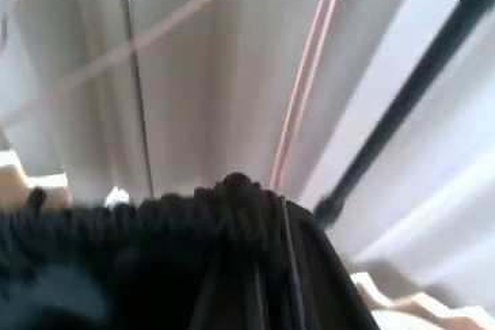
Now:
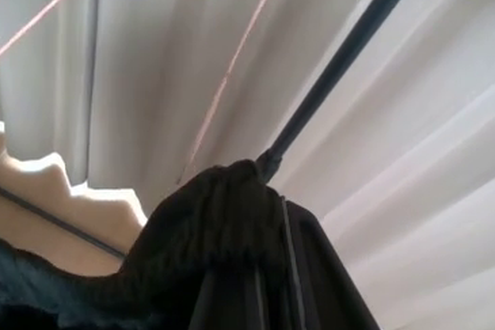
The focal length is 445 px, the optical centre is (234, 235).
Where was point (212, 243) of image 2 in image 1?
on the gripper
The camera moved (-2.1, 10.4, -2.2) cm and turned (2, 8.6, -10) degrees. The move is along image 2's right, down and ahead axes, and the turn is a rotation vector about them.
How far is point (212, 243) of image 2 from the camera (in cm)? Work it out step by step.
Match in image 1: it moves with the camera, so can't triangulate
Depth ≈ 10.4 cm
